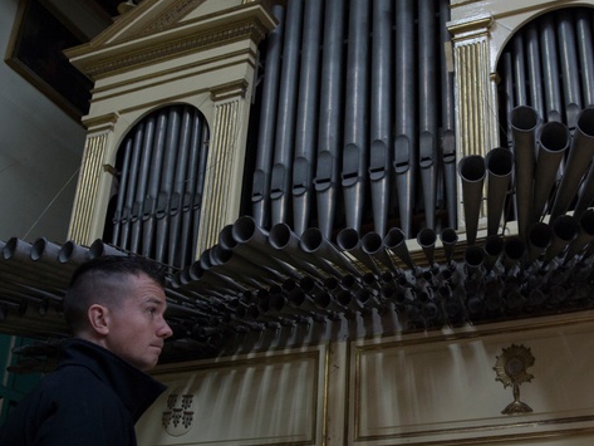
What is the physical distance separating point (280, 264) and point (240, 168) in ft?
3.60

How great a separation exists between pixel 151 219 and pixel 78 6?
295 cm

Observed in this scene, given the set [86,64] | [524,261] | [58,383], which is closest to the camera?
[58,383]

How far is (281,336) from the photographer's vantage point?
3618 millimetres

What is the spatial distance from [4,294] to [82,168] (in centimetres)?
118

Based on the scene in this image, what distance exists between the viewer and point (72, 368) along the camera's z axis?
6.85 feet

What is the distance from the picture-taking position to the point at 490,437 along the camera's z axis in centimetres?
299

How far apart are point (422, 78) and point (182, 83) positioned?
1360 mm

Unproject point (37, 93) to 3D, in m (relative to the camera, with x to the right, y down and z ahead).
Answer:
(-1.68, -0.84, 5.99)

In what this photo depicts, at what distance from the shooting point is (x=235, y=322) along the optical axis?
141 inches

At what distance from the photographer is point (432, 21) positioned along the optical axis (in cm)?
414

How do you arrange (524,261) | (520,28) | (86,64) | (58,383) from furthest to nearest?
1. (86,64)
2. (520,28)
3. (524,261)
4. (58,383)

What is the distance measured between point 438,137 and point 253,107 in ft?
3.83

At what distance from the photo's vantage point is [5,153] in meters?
5.58

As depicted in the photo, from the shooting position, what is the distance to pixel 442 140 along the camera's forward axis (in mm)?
3657

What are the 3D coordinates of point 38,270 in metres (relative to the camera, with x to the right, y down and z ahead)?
(-0.93, 0.18, 3.28)

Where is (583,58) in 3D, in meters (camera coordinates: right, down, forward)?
(1.21, -0.70, 3.53)

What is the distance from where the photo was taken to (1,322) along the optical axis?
3.77 metres

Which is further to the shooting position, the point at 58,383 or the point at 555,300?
the point at 555,300

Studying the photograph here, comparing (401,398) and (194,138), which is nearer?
(401,398)

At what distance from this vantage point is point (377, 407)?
3.27m

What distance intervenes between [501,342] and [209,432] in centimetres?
129
